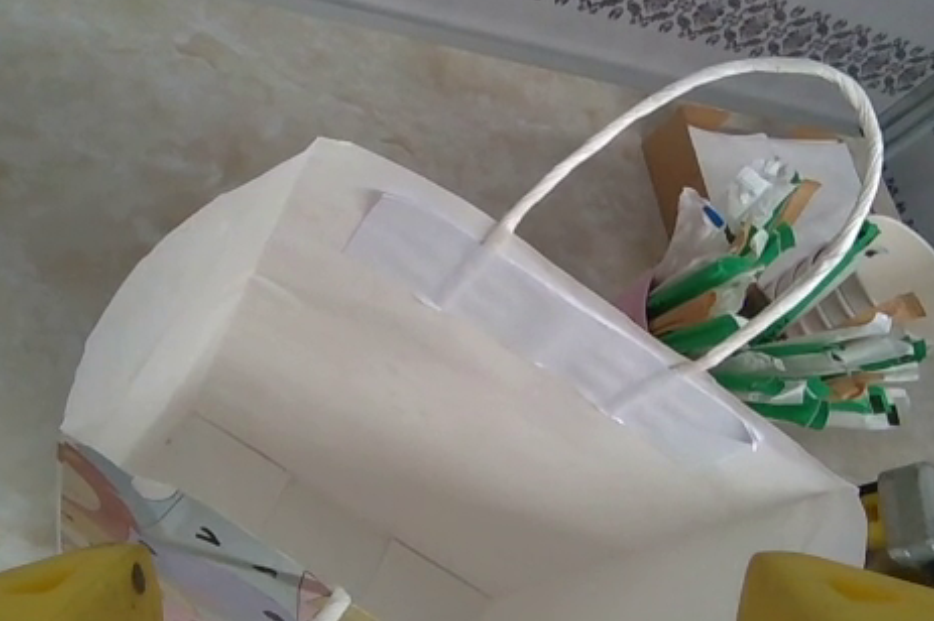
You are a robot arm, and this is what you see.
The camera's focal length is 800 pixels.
After a horizontal flip of this frame, like a selfie preview, where would the handle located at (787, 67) appear: right or left? left
Suppose two grippers wait at opposite side edges of the image. Which one, left or right, has the longer reach to the handle? left
